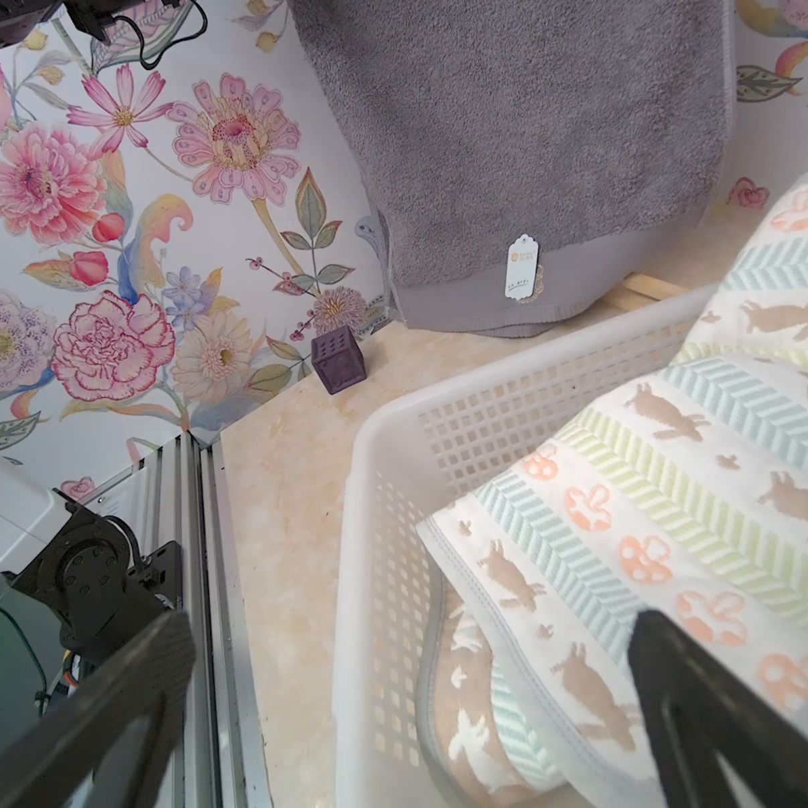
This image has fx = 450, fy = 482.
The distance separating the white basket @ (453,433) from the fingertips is 27.1 cm.
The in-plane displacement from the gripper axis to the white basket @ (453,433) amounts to 3.3 cm right and 10.5 cm down.
